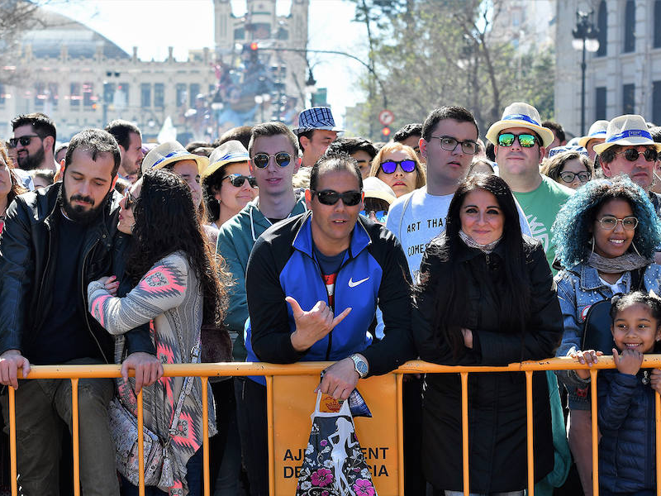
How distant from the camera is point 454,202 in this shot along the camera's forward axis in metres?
8.35

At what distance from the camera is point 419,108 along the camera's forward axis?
77644mm

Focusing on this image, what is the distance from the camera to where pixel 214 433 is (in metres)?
8.63

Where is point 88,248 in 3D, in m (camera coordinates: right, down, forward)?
(-1.14, 0.00, 8.29)

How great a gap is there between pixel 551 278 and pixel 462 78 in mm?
64736

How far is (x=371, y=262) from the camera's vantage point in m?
7.94

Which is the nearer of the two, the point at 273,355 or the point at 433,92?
the point at 273,355

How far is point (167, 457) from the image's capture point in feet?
26.7

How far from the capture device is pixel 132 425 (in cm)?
818

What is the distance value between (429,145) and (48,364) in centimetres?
287

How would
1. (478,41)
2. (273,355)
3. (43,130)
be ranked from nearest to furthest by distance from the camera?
(273,355) → (43,130) → (478,41)

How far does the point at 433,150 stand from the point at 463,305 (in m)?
2.27

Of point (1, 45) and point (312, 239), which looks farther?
point (1, 45)

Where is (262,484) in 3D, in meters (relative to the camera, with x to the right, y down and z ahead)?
(-0.32, 1.11, 8.24)

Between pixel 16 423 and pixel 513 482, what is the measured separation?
90.8 inches

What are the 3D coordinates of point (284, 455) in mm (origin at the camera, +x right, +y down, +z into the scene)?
(-206, 931, 7937)

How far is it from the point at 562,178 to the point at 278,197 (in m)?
4.63

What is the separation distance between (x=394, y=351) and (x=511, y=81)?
6472 cm

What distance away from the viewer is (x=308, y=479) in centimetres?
740

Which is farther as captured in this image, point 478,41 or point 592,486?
point 478,41

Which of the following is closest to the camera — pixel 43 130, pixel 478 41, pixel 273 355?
pixel 273 355

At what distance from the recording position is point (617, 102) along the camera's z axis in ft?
253

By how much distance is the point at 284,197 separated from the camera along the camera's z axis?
398 inches
